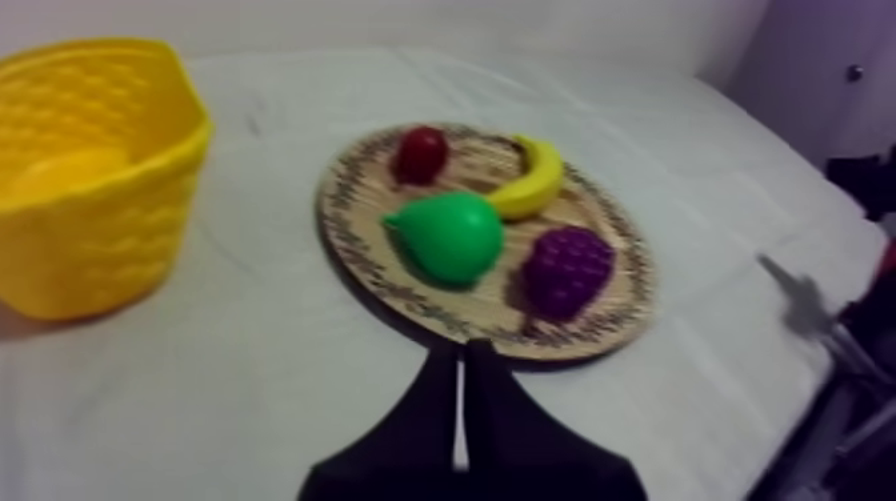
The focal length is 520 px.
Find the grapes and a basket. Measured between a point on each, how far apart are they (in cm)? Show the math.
Grapes: pixel (566, 272), depth ≈ 37.6 cm
Basket: pixel (84, 187), depth ≈ 21.4 cm
Difference in the image plane ≈ 27.7 cm
Depth difference = 37.6 - 21.4 = 16.2 cm
Total distance = sqrt(difference in the image plane^2 + depth difference^2) = sqrt(27.7^2 + 16.2^2) = 32.1 cm
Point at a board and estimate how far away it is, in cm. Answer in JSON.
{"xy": [351, 240], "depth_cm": 39.7}
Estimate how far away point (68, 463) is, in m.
0.212
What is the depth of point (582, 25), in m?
0.926
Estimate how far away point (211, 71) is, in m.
0.563
